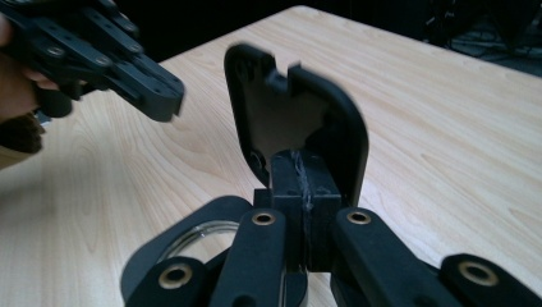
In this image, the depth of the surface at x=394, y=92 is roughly 33.4 cm.
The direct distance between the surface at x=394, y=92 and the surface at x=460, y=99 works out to 6.9 cm.
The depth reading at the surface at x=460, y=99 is 30.7 cm.
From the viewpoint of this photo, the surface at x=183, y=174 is 29.4 cm away.
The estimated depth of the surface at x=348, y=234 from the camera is 6.3 cm.
